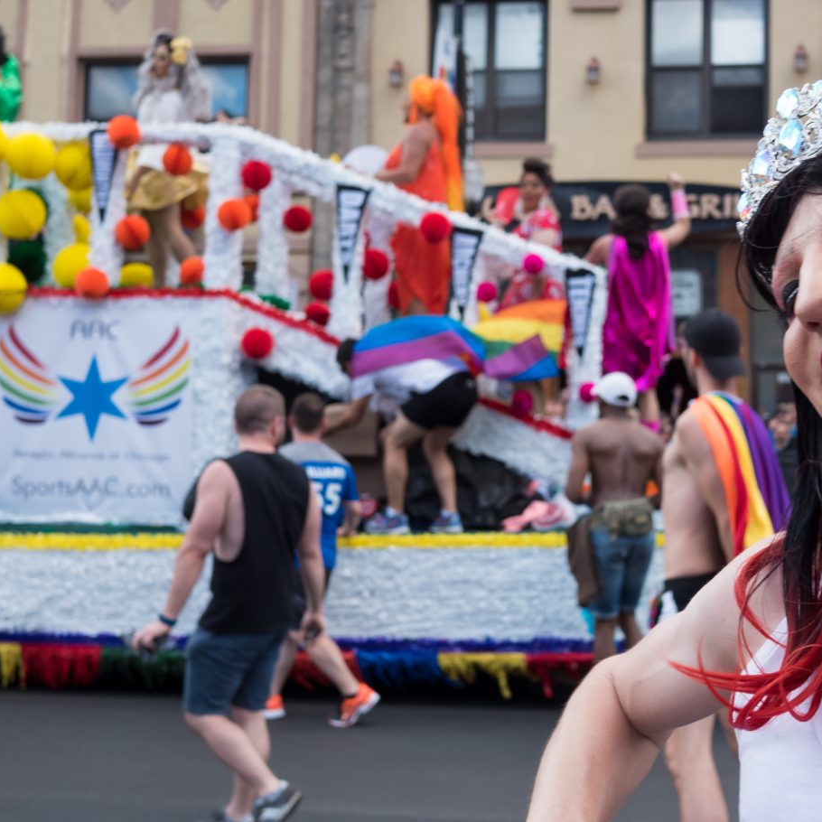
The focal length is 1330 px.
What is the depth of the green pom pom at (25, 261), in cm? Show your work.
Endpoints: (37, 235), (37, 283)
Actual size: about 31.7 cm
Size in the image = 283 - 235 = 48 px
Distance = focal length * actual size / size in the image = 1330 * 31.7 / 48 = 878.4 cm
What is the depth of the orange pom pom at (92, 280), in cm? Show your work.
Endpoints: (73, 283), (110, 283)
Actual size: about 22.8 cm
Size in the image = 110 - 73 = 37 px
Distance = focal length * actual size / size in the image = 1330 * 22.8 / 37 = 819.6 cm
